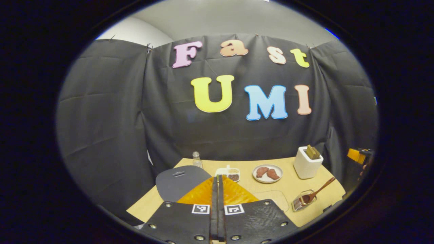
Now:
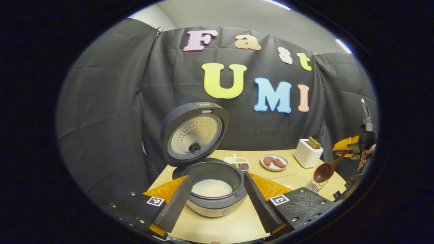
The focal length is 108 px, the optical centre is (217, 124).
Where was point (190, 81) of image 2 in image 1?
[182, 98]
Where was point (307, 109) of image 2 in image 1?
[308, 111]
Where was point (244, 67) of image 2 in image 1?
[232, 77]
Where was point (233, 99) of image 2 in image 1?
[224, 112]
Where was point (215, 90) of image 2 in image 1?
[205, 105]
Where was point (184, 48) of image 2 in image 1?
[173, 66]
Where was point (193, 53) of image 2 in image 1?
[182, 69]
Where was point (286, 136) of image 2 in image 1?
[286, 143]
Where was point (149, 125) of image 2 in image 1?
[153, 139]
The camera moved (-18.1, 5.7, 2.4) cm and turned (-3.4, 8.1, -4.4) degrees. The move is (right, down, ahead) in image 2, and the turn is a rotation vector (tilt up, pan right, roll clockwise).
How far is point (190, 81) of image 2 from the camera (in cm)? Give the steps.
Same point in image 1: (182, 98)
Lens distortion: too large to triangulate
Depth by eye ≈ 76.7 cm
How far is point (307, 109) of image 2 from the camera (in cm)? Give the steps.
Same point in image 1: (308, 111)
Lens distortion: too large to triangulate
Depth by eye ≈ 85.8 cm
